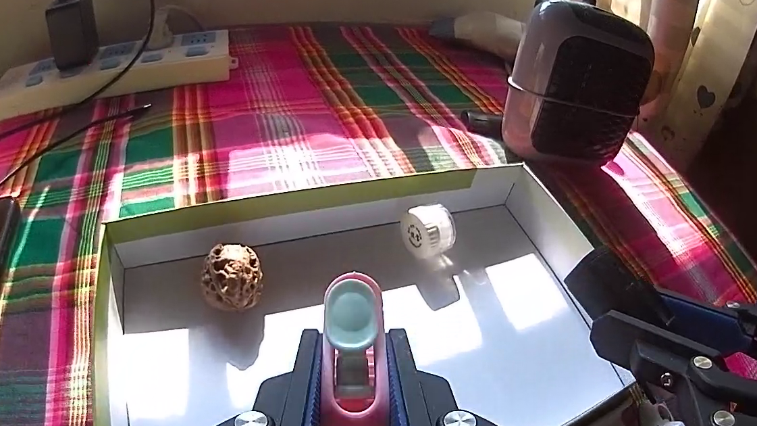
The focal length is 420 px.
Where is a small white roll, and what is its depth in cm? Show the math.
Position in the image: (425, 225)
Edge pixels: (422, 205), (432, 256)
Size in pixels = sqrt((432 - 422)^2 + (256 - 205)^2) = 52 px
Real size: about 2.7 cm
Depth = focal length * real size / size in pixels = 420 * 2.7 / 52 = 21.8 cm
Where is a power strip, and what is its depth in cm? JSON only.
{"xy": [196, 57], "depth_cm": 32.3}
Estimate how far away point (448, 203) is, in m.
0.246
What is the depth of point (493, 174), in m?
0.243
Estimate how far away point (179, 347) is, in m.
0.172
